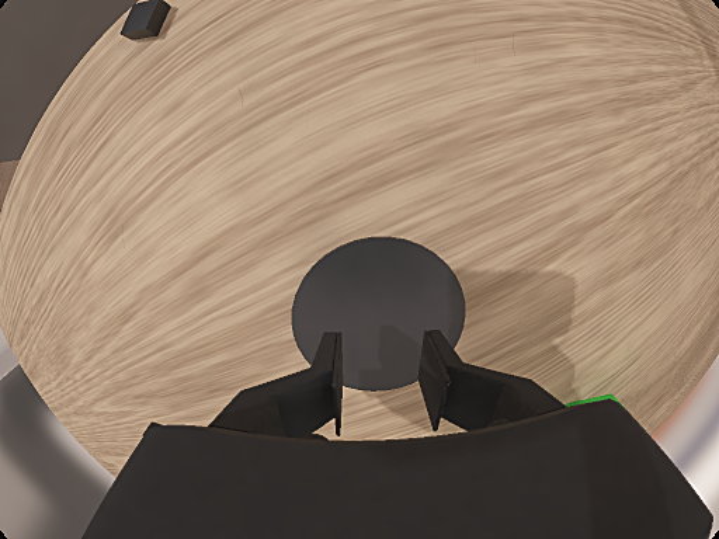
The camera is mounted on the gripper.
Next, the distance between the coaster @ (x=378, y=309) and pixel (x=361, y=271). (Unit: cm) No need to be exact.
2 cm
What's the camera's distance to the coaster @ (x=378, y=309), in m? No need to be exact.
0.14 m
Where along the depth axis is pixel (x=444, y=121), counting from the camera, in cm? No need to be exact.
11 cm
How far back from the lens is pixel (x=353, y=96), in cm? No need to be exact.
11 cm
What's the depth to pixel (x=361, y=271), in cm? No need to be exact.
13 cm
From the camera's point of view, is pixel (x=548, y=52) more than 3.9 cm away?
yes
